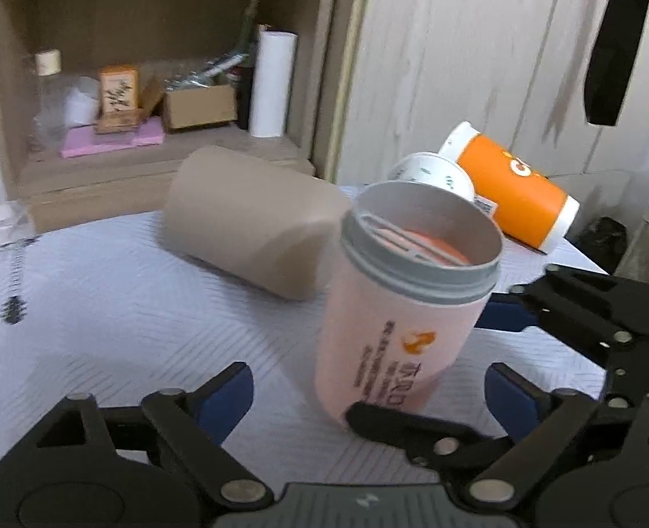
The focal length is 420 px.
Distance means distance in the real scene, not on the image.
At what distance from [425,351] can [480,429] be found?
0.098 m

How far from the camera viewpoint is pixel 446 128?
68.0 centimetres

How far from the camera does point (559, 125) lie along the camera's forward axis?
2.605 feet

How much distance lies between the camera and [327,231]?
0.784ft

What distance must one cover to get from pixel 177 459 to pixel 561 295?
7.08 inches

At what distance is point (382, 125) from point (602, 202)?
3.099 feet

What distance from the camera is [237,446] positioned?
0.188 meters

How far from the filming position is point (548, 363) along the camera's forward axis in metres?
0.254

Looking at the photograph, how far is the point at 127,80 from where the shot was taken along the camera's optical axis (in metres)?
0.640

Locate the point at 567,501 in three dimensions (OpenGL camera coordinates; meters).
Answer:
(0.035, -0.036, -0.048)

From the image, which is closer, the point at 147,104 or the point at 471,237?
the point at 471,237

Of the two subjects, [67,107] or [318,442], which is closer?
[318,442]

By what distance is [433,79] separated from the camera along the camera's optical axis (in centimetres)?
60.5

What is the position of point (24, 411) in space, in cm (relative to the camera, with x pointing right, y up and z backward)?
(-16.3, -7.7, -17.4)

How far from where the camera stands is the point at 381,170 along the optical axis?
0.682m

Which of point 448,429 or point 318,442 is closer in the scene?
point 448,429

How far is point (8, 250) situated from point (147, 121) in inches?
18.38

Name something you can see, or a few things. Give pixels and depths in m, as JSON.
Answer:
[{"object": "brown cylinder", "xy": [252, 226], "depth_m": 0.239}]
